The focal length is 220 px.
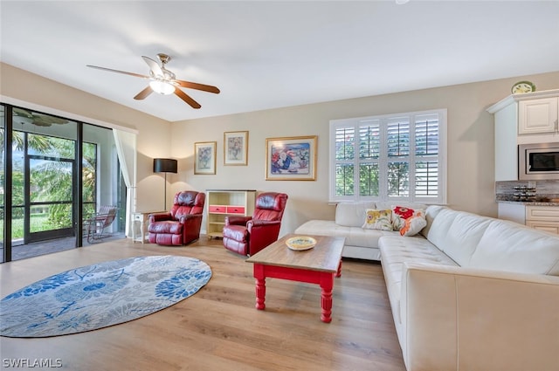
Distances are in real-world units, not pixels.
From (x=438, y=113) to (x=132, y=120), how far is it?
18.5ft

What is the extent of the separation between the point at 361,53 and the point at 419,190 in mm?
2323

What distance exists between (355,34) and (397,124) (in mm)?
1925

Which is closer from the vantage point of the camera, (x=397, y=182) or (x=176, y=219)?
(x=397, y=182)

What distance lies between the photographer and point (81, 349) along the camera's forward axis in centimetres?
146

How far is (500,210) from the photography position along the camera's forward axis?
3188mm

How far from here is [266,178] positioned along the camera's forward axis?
15.0ft

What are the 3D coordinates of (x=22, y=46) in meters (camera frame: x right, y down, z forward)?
(-2.92, -1.58, 2.51)

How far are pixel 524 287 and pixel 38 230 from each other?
572 cm

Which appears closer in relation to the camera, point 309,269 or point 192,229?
point 309,269

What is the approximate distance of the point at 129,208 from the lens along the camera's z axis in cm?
462

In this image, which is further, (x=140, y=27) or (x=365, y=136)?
(x=365, y=136)

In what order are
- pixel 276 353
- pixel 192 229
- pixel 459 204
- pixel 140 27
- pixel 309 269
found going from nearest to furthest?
pixel 276 353 → pixel 309 269 → pixel 140 27 → pixel 459 204 → pixel 192 229

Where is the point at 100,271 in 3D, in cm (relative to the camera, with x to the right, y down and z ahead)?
(-225, 107, 277)

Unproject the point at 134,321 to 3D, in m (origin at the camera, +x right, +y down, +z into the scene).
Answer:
(-1.15, 1.09, 1.77)

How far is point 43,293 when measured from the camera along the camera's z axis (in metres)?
2.17

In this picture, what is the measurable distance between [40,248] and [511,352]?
18.1 ft

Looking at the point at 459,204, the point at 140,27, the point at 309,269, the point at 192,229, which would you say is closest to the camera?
the point at 309,269

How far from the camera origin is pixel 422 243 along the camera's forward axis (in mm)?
2551

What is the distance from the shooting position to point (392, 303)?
1.61 metres

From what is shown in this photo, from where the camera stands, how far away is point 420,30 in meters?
2.24

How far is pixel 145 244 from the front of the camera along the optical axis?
13.5ft

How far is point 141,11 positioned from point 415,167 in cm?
404
